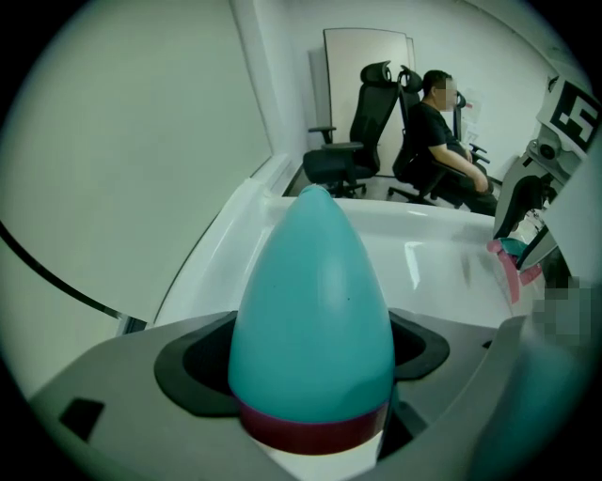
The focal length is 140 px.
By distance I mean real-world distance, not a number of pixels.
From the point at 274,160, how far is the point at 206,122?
0.81 metres

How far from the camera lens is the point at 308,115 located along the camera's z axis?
70.91 inches

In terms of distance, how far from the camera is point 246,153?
1.08 metres

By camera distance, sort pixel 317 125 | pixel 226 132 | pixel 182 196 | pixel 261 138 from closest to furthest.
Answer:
pixel 182 196 < pixel 226 132 < pixel 261 138 < pixel 317 125

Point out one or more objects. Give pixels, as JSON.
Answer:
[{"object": "spray bottle", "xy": [310, 309]}]

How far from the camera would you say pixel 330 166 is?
0.96 m

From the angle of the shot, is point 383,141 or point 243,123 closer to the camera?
point 243,123

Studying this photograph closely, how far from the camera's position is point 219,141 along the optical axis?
79.6 cm

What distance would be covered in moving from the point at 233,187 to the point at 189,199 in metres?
0.39

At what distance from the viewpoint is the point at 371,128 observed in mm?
801

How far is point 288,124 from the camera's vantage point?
4.397 ft

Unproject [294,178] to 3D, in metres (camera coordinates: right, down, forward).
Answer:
(-0.130, -0.810, 1.750)

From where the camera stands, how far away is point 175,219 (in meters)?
0.64

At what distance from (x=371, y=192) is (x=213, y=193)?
1.57m

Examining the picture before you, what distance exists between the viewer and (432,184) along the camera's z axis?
80.6 centimetres

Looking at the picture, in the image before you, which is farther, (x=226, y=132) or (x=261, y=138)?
(x=261, y=138)

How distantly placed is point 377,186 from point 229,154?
161.4cm

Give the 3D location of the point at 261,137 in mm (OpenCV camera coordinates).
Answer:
(-439, -1030, 1207)
